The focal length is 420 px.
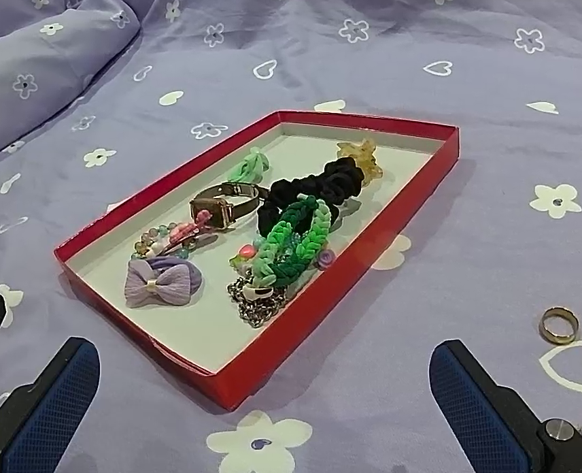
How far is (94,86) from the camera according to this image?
2.268ft

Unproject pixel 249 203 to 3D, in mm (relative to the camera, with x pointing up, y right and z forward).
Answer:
(26, -32, 329)

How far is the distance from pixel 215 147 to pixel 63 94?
437 mm

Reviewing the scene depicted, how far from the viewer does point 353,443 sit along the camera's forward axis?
0.510 feet

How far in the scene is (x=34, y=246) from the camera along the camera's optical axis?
335mm

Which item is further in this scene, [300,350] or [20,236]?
[20,236]

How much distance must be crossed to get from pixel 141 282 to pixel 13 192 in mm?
321

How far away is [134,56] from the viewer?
71.0cm

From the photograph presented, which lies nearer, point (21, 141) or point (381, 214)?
point (381, 214)

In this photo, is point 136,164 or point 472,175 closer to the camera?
point 472,175

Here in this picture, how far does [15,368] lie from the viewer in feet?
0.724

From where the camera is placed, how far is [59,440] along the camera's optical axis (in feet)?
0.263

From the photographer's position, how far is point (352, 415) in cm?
17.1

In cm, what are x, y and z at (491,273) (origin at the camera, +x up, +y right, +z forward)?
(-2.3, 12.1, 23.2)

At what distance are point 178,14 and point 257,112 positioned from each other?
1.154 feet

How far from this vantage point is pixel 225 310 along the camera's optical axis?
0.248 meters

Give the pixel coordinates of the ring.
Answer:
(555, 324)

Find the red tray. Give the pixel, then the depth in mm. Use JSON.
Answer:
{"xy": [239, 384], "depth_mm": 184}

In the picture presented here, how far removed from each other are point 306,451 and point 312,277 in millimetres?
122
